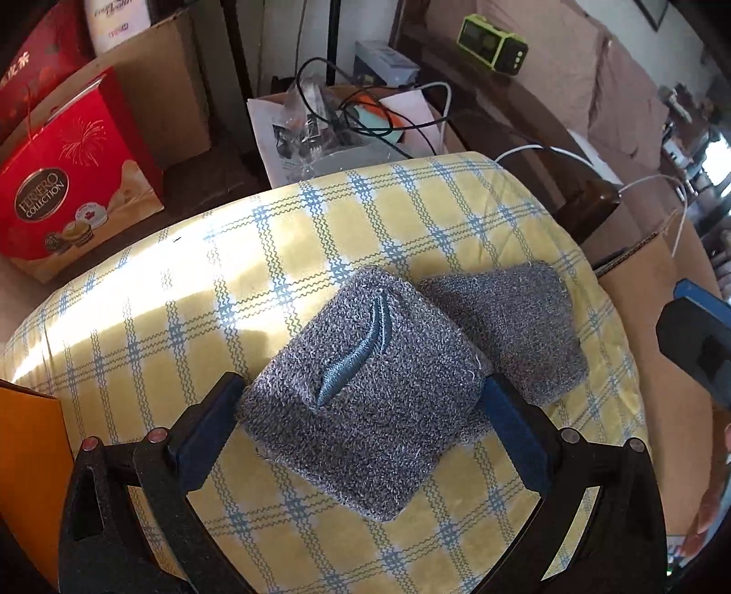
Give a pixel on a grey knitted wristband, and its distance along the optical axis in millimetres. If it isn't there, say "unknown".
(365, 392), 94 mm
